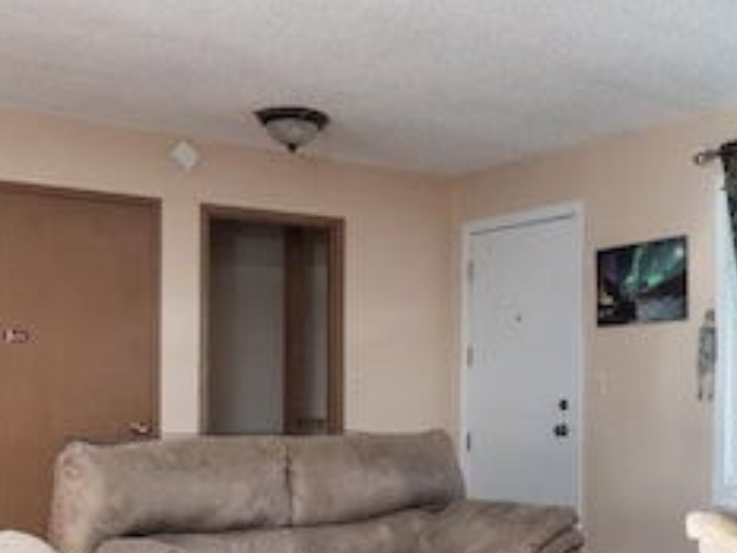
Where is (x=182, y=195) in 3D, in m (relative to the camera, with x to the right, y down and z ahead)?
(-0.99, -0.42, 5.78)

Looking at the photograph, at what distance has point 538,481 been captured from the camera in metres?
5.92

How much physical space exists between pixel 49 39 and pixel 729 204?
308 cm

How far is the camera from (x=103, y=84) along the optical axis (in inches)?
191

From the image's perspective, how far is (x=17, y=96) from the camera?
5106 millimetres

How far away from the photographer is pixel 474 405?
641cm

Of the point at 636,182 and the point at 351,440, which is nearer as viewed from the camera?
the point at 351,440

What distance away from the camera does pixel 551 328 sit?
5.90 metres

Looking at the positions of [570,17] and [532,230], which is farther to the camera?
[532,230]

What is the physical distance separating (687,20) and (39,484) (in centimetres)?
369

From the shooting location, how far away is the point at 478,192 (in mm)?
6574

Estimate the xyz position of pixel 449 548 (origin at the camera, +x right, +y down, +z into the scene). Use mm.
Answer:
(320, 1055, 3937)

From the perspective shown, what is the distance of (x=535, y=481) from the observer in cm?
595

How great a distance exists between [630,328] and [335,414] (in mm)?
1887

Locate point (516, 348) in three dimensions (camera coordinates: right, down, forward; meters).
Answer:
(0.89, 0.43, 6.12)

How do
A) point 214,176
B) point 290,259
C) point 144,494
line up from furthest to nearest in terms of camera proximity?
point 290,259, point 214,176, point 144,494

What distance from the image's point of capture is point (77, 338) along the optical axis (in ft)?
17.6

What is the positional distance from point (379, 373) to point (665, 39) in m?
2.95

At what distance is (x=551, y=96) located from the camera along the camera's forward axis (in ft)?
16.1

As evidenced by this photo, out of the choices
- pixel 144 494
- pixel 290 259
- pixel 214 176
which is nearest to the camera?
pixel 144 494

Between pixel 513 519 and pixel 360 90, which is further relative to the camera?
pixel 360 90

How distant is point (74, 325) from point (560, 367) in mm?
2621

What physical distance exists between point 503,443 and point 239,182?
2.18 m
